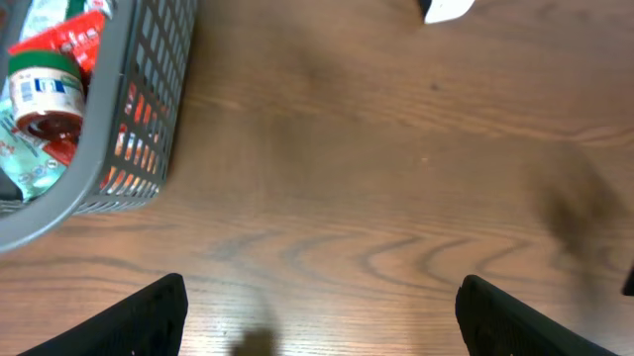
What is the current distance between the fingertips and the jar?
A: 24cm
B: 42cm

B: 42cm

